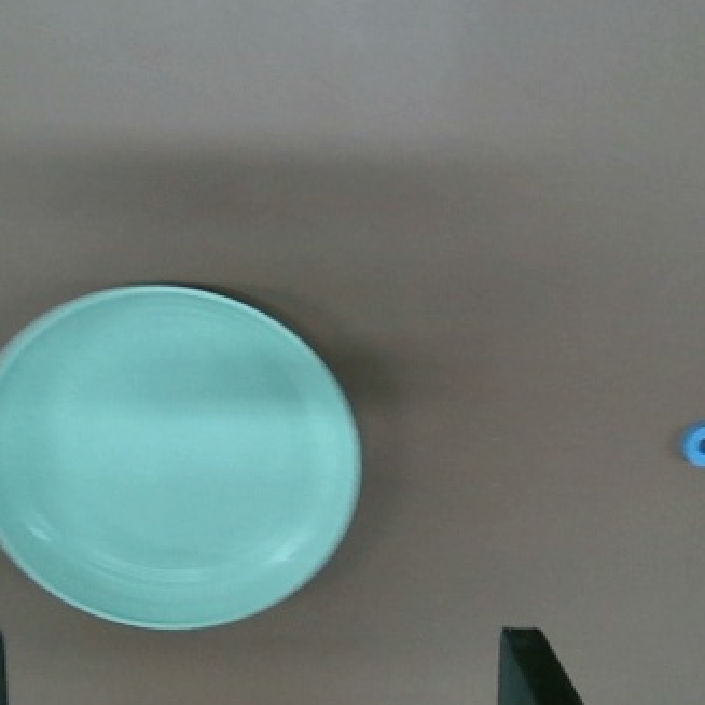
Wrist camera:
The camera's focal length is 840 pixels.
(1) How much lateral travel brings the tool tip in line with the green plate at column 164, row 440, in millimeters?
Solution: left: 67 mm
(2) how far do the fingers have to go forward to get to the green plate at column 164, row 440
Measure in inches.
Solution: 11.2 in
